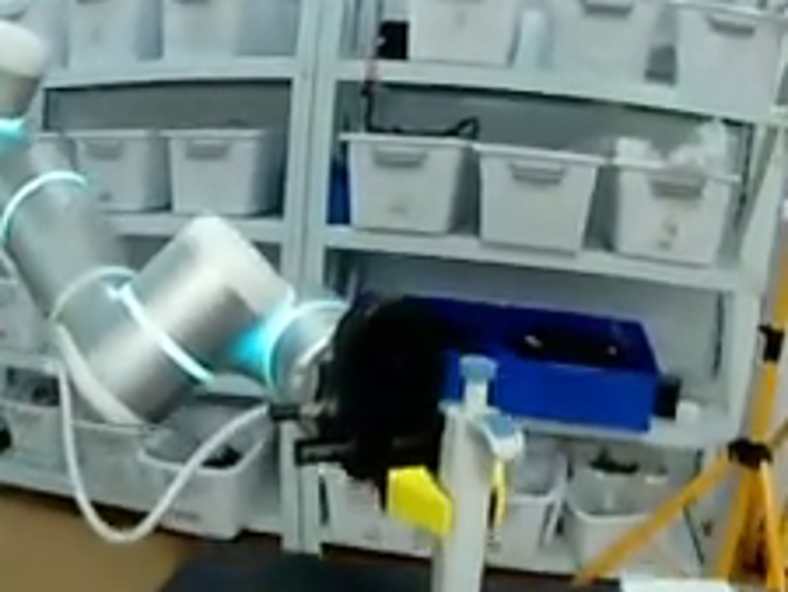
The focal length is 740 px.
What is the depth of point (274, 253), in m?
2.214
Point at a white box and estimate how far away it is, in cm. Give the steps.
Pixel: (537, 194)
Edges: (480, 191), (591, 204)
Size in the image = sqrt((591 - 480)^2 + (204 - 191)^2) = 112 px
Actual size: about 25.5 cm
Distance from the camera = focal length * actual size / size in the image = 740 * 25.5 / 112 = 168.5 cm
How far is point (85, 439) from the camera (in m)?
1.979
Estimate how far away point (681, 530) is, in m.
2.204
